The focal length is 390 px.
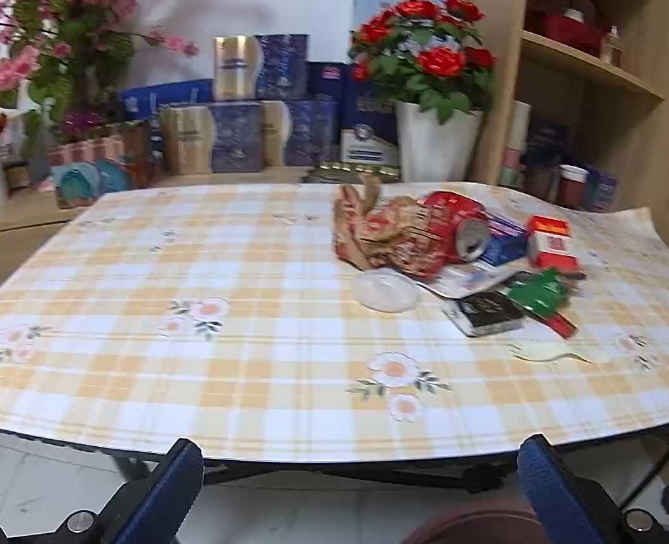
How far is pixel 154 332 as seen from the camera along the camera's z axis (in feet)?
1.020

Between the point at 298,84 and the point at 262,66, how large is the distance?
0.307 feet

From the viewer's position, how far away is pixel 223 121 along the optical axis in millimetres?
817

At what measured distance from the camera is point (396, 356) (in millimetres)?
301

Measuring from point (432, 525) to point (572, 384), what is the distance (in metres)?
0.190

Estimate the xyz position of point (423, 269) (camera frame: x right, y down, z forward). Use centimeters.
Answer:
(9.0, -0.4, 39.1)

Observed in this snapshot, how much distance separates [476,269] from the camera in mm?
424

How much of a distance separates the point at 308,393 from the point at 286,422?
0.030 meters

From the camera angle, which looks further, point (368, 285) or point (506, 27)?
point (506, 27)

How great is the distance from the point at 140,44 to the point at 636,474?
67.59 inches

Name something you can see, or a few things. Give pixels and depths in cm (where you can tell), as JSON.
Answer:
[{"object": "clear lid", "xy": [386, 290]}, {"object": "crumpled brown wrapper", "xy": [378, 229], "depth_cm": 40.3}, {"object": "brown bin", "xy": [486, 527], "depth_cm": 33.3}, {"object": "wooden shelf", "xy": [589, 63], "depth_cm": 59.8}, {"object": "black box", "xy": [485, 312], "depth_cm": 33.1}, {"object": "checked tablecloth", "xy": [233, 363], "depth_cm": 28.4}]

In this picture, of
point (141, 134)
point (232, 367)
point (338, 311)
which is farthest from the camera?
point (141, 134)

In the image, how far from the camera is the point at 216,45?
0.753 metres

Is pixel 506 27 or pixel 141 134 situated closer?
pixel 506 27

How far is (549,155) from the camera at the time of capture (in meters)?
0.963

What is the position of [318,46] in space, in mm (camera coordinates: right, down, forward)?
(-50, -607, 921)

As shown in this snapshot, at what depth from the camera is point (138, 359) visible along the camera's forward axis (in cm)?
28.0

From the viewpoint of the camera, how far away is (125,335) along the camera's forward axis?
30.5 centimetres
